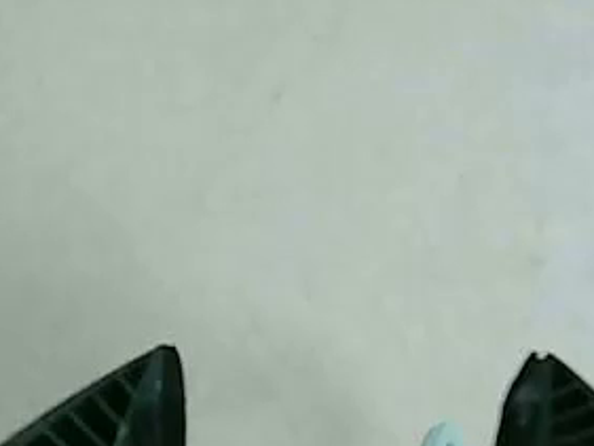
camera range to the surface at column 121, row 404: 0.12m.
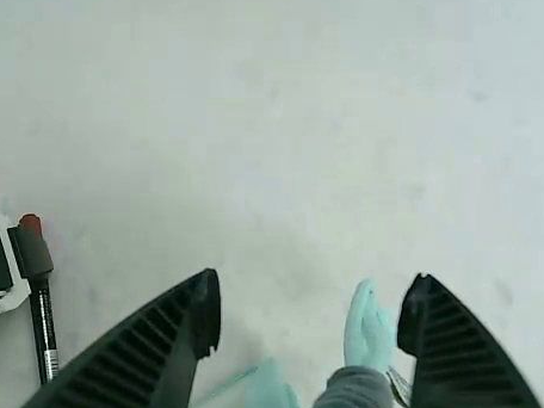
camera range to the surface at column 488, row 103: 0.32m.
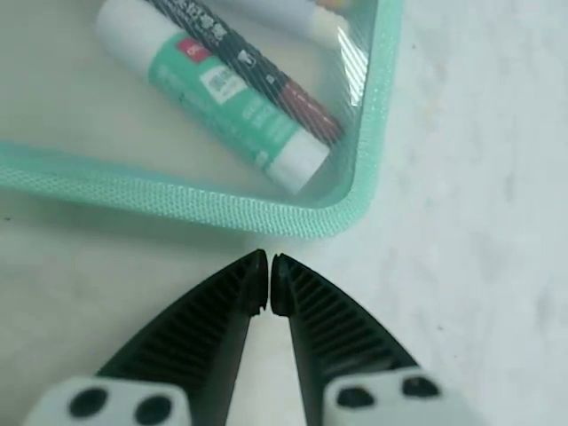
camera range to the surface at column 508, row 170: 0.19m.
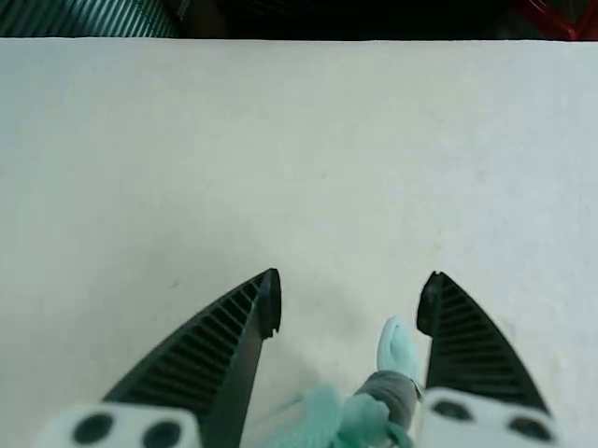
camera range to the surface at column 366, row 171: 0.30m.
